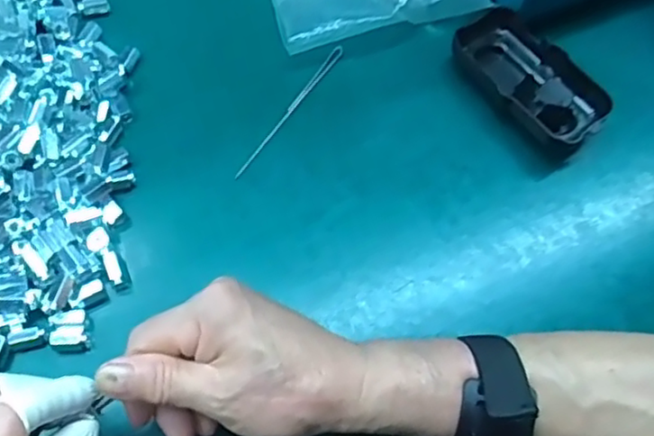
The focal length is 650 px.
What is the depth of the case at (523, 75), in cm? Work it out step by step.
Edge pixels: (467, 24), (591, 134)
Physical size across the view ≈ 11.2 cm
Apparent size = √((591 − 467)² + (134 − 24)²) = 166 px
Depth = focal length × physical size ÷ apparent size = 650 × 11.2 ÷ 166 = 43.9 cm
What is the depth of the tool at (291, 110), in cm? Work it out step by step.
Edge pixels: (342, 47), (237, 179)
Physical size across the view ≈ 11.7 cm
Apparent size = √((342 − 237)² + (179 − 47)²) = 169 px
Depth = focal length × physical size ÷ apparent size = 650 × 11.7 ÷ 169 = 45.0 cm
